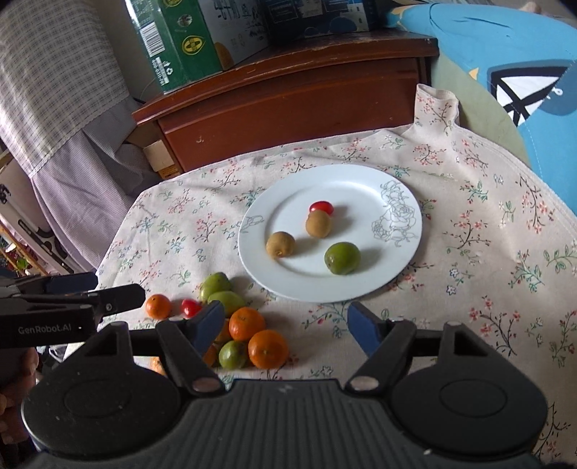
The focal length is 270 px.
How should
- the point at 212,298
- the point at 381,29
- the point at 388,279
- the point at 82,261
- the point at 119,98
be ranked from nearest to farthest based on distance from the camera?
1. the point at 388,279
2. the point at 212,298
3. the point at 381,29
4. the point at 119,98
5. the point at 82,261

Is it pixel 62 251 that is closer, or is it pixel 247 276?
pixel 247 276

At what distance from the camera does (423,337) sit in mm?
81

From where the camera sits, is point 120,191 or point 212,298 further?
point 120,191

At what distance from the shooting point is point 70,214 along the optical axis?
0.54 metres

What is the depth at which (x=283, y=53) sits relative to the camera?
31.0 centimetres

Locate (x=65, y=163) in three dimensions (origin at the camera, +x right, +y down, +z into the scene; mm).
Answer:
(-527, -191, 462)

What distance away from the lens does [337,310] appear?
22.7 centimetres

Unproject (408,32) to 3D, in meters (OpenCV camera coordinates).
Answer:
(0.209, -0.356, 0.313)

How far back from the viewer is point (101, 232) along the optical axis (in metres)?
0.60

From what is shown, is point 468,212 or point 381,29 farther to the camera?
point 381,29

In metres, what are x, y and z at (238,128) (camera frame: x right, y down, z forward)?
(-0.074, -0.184, 0.401)

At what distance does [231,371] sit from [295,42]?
0.56 meters

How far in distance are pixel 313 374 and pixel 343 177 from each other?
24.3 cm

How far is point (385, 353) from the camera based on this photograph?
2.76 inches

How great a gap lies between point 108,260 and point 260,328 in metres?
0.32

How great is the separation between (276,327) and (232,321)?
0.04m

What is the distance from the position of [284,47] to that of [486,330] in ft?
1.66

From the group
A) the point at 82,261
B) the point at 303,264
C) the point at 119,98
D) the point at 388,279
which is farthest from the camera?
the point at 82,261

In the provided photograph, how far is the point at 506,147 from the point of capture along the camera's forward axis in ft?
0.62

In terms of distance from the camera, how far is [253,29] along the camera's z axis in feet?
1.37

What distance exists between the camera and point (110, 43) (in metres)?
0.50

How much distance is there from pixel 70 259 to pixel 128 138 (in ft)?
1.60
